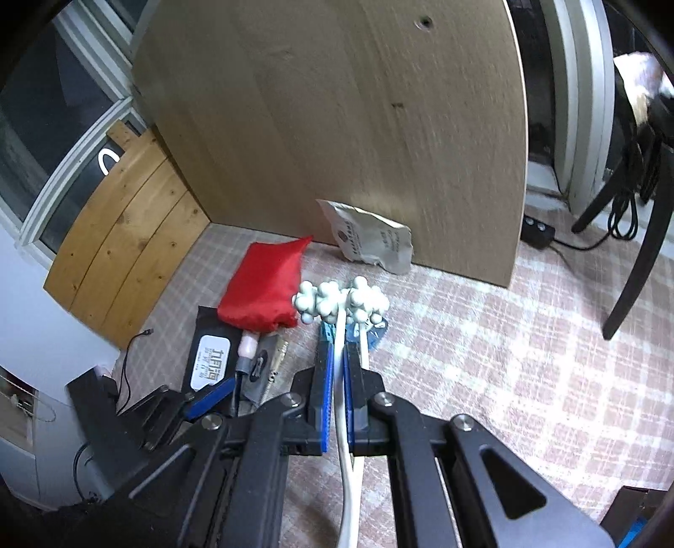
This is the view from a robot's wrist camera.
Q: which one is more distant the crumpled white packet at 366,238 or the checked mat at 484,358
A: The crumpled white packet is further.
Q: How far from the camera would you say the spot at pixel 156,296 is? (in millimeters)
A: Roughly 458mm.
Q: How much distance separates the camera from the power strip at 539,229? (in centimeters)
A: Its depth is about 21cm.
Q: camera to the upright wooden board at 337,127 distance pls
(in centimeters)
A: Estimated at 20cm.
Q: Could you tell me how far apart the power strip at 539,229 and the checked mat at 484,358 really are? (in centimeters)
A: I get 15cm.
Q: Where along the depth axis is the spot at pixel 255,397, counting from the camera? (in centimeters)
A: Around 24cm.
